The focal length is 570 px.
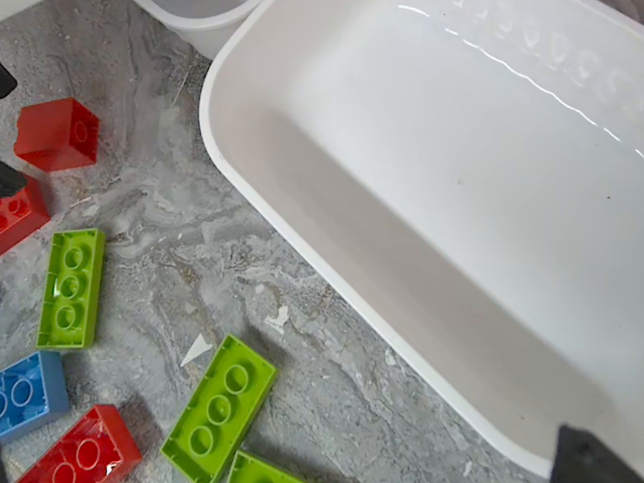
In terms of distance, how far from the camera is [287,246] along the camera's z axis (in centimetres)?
32.3

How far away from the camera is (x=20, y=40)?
0.407 metres

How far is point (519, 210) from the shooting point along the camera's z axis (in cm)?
29.8

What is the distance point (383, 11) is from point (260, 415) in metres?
0.223

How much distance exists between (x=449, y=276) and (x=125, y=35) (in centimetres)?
27.2

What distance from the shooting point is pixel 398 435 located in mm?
292

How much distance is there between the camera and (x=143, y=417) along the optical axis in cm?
32.1

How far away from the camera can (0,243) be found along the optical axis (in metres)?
0.353

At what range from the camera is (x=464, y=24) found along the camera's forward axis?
12.49 inches

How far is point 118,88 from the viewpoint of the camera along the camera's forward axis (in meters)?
0.376

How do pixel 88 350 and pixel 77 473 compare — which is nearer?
pixel 77 473

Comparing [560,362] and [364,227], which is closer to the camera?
[560,362]

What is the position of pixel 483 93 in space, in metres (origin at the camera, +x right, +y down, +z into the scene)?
(0.089, -0.078, 0.313)

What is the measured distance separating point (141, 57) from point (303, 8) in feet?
0.468

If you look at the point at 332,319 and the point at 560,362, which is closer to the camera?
the point at 560,362

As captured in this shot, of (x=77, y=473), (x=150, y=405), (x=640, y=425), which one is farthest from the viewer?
(x=150, y=405)

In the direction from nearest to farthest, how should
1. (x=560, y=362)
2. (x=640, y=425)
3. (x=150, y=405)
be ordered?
(x=640, y=425) → (x=560, y=362) → (x=150, y=405)

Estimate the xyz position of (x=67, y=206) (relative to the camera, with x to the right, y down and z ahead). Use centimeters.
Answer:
(-16.7, -2.3, 36.1)

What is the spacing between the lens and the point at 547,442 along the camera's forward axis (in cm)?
23.7

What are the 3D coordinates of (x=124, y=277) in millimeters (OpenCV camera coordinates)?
(-121, 19, 342)

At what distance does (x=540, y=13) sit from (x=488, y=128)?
61 mm

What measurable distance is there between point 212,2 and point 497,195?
0.223 meters

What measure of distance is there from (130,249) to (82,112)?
3.55 inches
